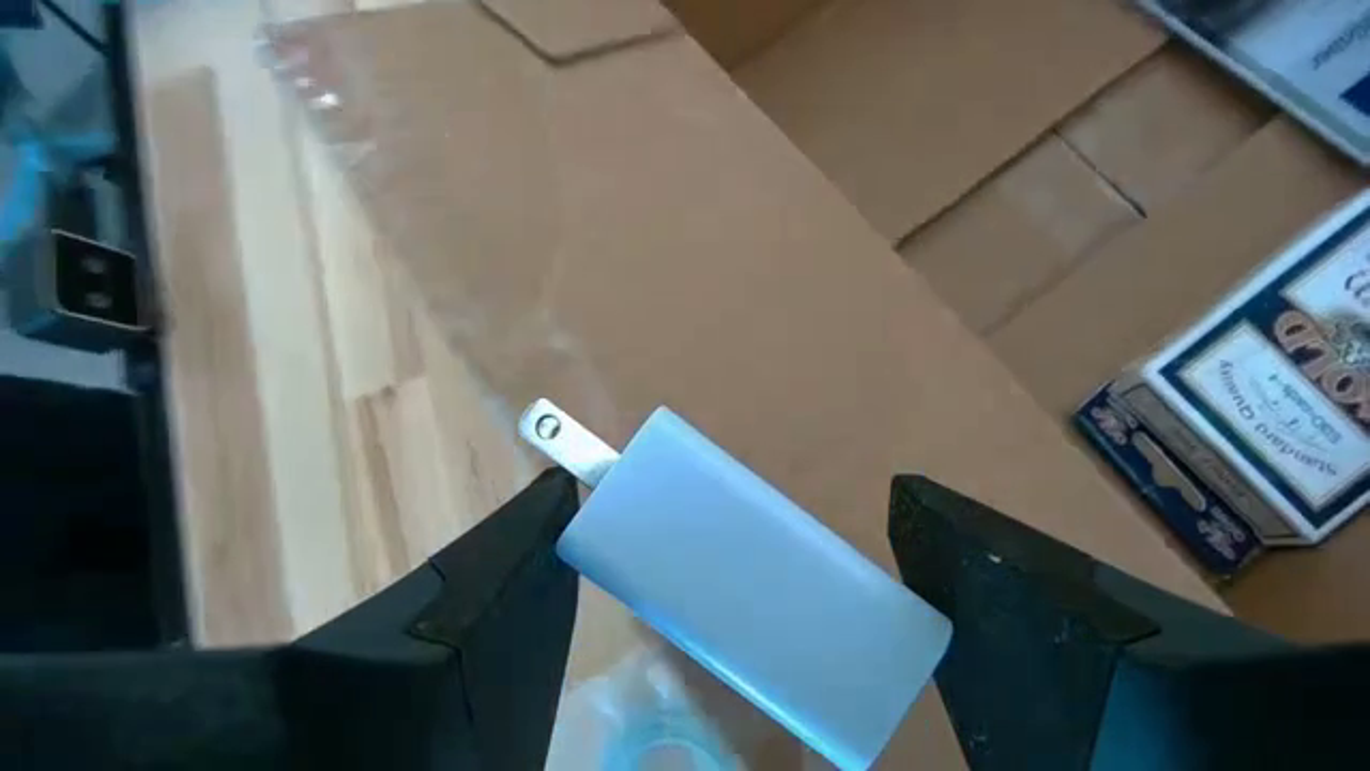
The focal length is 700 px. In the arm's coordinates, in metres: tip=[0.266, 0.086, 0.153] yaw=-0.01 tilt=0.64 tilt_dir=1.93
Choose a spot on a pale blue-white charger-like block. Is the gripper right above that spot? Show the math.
Pale blue-white charger-like block: pixel (754, 560)
Where the gripper would land: (749, 505)
Error right in the picture ≈ 0.005 m
Error up in the picture ≈ -0.008 m
Picture right, in the arm's axes = (cos(yaw), sin(yaw)) = (cos(-0.01), sin(-0.01)) = (1.000, -0.010)
Picture up, in the arm's axes = (-sin(yaw), cos(yaw)) = (0.010, 1.000)
Move = error right × picture right + error up × picture up = 0.005 × (1.000, -0.010) + (-0.008) × (0.010, 1.000) = (0.005, -0.008) m
Goal = tip + move = (0.266, 0.086) + (0.005, -0.008) = (0.271, 0.078) m
Distance to move = √(0.005² + (-0.008)²) = 0.009 m
Lined up (within 0.02 m)? 0.009 < 0.02, so yes
